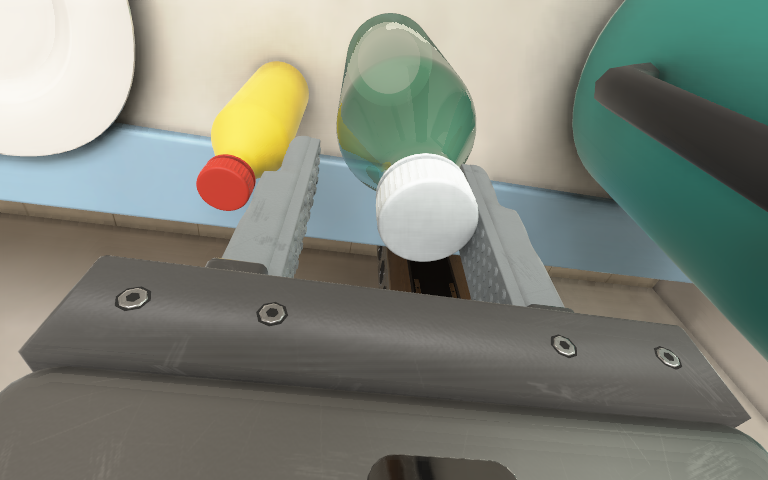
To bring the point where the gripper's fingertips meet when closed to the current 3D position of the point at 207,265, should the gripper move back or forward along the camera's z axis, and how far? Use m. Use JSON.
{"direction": "back", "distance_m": 0.073}

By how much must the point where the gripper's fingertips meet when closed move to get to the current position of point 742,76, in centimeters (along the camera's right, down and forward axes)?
(15.8, -4.6, 1.7)

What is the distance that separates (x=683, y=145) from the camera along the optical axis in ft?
0.449

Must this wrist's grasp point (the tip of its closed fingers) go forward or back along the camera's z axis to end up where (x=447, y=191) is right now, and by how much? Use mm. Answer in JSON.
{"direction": "back", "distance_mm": 41}

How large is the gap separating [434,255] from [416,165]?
1.20 inches

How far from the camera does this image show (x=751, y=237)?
0.159 meters

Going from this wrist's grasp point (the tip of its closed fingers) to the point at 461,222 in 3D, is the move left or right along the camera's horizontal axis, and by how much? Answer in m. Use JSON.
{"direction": "right", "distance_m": 0.023}

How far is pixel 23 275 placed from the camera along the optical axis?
3.870ft

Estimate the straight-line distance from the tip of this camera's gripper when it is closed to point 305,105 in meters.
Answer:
0.164

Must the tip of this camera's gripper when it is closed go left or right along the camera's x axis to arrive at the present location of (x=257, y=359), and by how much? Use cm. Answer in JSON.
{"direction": "left", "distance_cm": 2.0}

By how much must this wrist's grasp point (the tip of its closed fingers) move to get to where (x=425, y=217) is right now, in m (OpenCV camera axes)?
(0.011, 0.020, -0.035)

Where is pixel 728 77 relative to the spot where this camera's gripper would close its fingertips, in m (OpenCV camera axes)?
(0.158, -0.048, 0.022)

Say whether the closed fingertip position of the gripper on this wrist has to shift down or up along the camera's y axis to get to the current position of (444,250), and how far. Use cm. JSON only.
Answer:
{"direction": "down", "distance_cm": 3.0}

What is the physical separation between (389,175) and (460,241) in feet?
0.103

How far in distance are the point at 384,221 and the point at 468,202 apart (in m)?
0.026

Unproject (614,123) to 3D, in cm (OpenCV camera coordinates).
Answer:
(15.3, -7.7, 24.7)

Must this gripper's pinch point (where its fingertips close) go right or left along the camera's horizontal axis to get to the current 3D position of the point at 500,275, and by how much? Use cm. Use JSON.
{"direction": "right", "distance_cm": 3.0}

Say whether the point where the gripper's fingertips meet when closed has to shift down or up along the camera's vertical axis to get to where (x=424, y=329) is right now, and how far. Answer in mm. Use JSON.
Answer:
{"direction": "down", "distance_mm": 42}

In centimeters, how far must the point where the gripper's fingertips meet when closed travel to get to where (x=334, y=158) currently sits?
19.4

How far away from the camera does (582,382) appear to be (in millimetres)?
61
